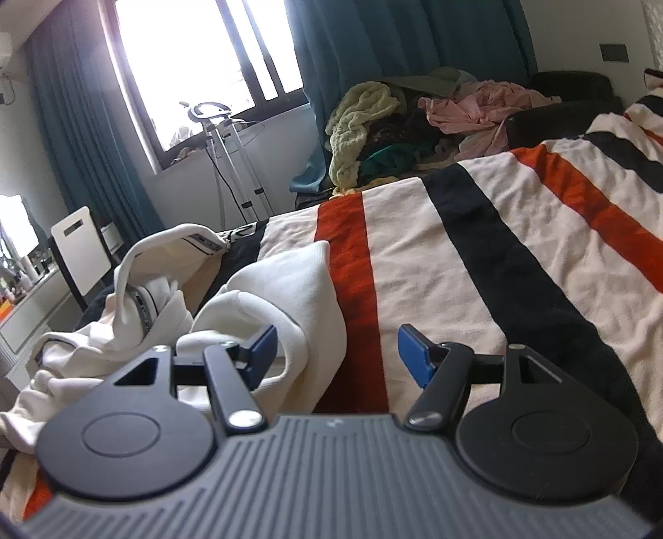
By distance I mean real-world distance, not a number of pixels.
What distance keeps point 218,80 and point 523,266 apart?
188.7cm

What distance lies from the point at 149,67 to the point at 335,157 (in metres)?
1.455

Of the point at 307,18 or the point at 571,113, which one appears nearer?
the point at 571,113

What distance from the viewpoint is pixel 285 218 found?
0.625 meters

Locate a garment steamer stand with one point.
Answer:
[223, 137]

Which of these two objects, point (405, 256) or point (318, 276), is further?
point (405, 256)

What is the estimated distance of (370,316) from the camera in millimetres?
328

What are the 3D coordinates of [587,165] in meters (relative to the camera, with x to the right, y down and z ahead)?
(0.455, -0.167, 0.403)

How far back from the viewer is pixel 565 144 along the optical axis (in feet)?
1.580

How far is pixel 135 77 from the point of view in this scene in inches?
56.09

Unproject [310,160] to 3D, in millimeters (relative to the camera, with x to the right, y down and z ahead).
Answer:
(-132, -484, 1484)

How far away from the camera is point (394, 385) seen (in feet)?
0.790

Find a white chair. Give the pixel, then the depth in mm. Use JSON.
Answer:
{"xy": [83, 248], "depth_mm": 1107}

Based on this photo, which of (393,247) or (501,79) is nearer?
(393,247)

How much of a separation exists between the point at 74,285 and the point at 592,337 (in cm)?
162.1

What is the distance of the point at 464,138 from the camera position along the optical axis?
1.084 meters

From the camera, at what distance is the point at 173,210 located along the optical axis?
1739 millimetres

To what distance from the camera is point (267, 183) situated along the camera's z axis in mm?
1671

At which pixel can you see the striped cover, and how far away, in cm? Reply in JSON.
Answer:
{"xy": [498, 231], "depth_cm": 38.2}

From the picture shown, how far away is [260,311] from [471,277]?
0.782 feet
